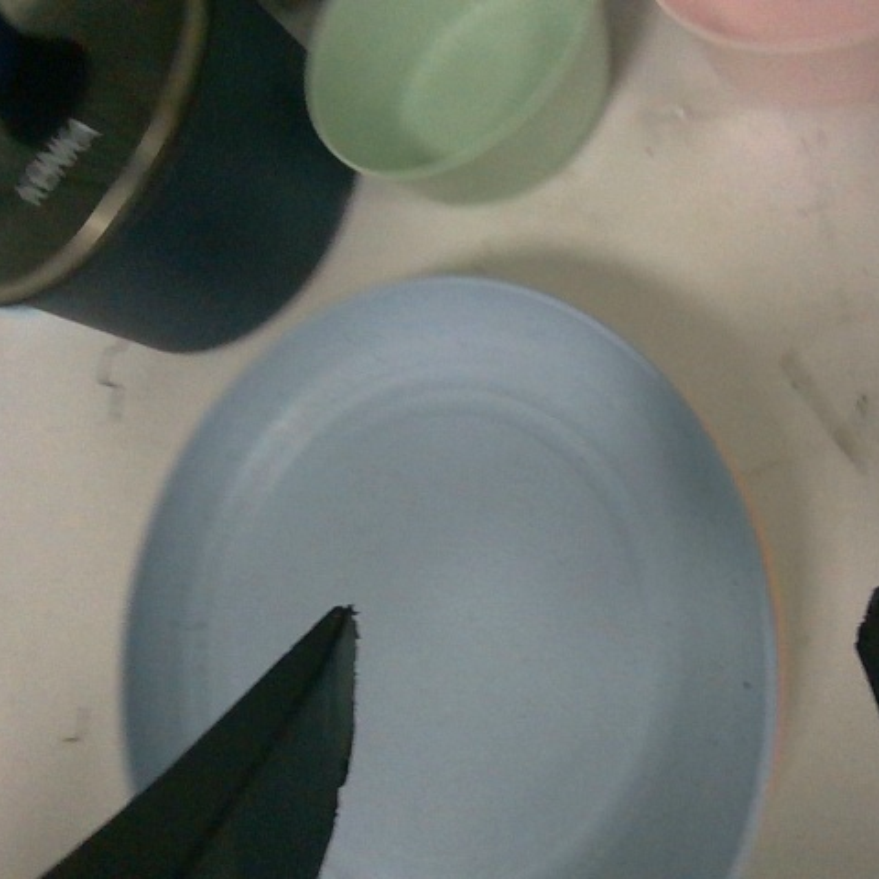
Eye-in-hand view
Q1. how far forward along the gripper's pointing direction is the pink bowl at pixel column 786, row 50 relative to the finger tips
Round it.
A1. 15 centimeters

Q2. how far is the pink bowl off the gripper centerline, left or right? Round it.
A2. 6 centimeters right

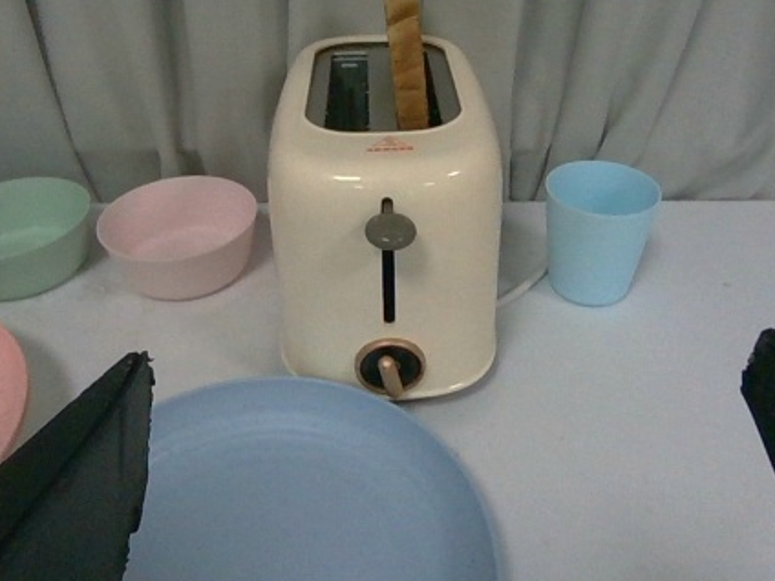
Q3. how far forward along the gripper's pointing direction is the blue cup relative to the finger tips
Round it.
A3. 32 centimeters

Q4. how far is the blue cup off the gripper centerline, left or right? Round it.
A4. 15 centimeters right

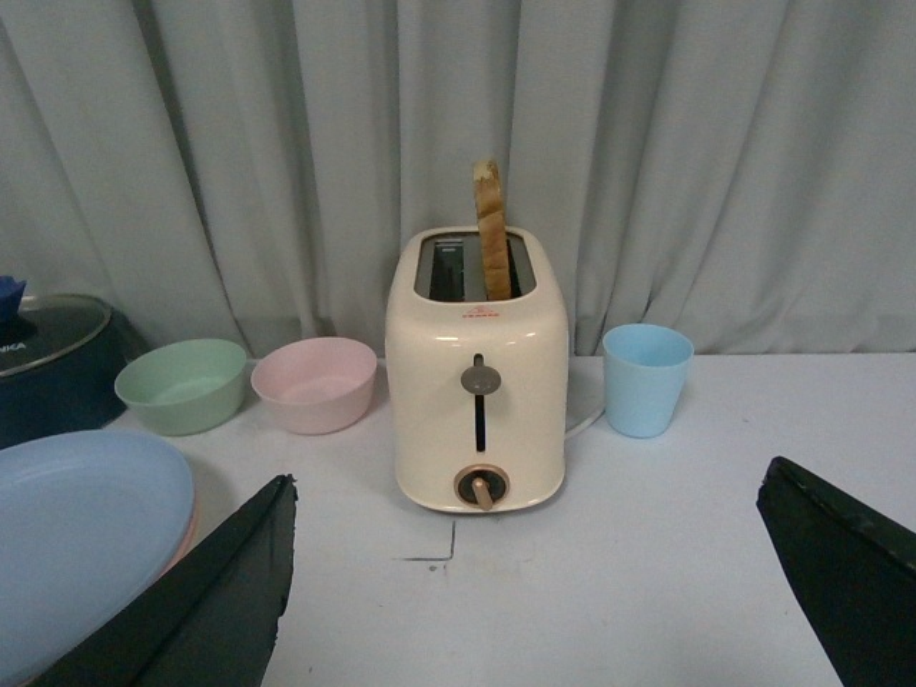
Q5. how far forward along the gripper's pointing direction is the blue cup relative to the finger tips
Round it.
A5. 32 centimeters

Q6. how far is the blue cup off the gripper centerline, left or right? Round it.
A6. 15 centimeters right

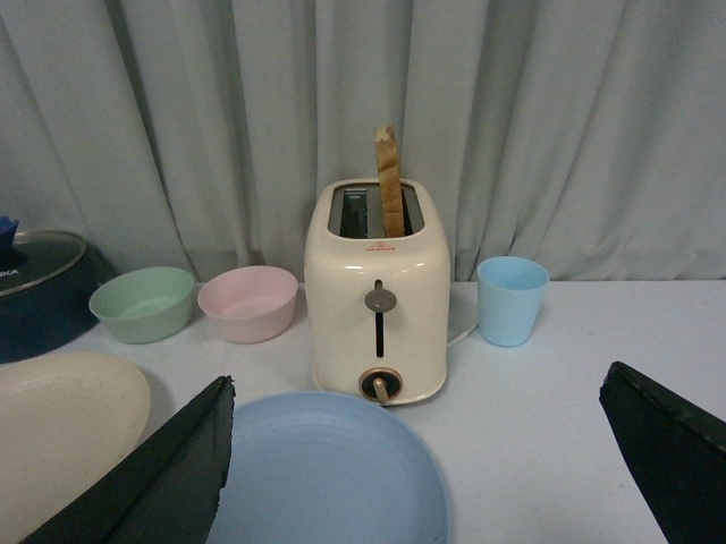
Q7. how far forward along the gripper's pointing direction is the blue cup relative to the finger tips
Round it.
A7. 32 centimeters

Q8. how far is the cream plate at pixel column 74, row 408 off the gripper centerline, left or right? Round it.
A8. 29 centimeters left

